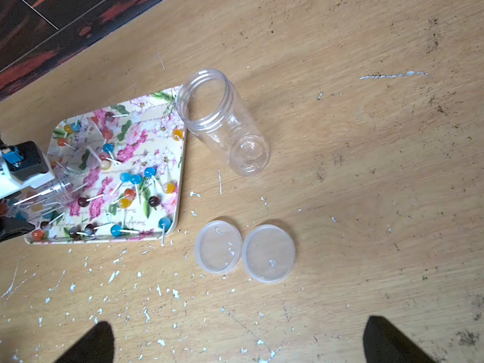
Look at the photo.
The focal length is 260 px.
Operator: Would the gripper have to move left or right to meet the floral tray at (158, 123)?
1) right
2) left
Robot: 2
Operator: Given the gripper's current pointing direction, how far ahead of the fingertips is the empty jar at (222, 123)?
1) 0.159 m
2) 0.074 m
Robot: 1
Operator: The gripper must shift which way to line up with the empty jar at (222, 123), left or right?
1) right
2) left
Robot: 2
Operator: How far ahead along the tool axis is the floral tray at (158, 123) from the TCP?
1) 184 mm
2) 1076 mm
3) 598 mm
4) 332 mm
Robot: 4
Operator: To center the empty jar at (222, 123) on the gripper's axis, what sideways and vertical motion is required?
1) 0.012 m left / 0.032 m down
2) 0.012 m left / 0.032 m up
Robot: 2
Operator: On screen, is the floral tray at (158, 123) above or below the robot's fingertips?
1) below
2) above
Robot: 2
